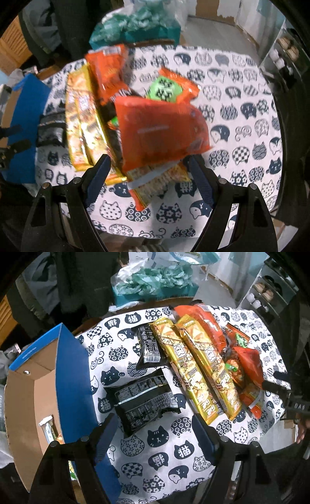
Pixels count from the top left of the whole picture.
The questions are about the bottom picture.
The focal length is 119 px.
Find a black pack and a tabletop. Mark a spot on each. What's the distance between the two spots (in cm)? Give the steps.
Black pack: at (143, 399), depth ≈ 18.0 cm
Tabletop: at (155, 455), depth ≈ 18.0 cm
Difference in the image plane ≈ 10.4 cm
Depth difference = 18.0 - 18.0 = 0.0 cm
Distance = √(difference in the image plane² + depth difference²) = √(10.4² + 0.0²) = 10.4 cm
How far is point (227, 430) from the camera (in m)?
0.200
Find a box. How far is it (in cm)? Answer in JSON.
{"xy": [73, 376], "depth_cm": 15.4}
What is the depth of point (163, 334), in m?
0.195
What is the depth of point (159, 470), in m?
0.169
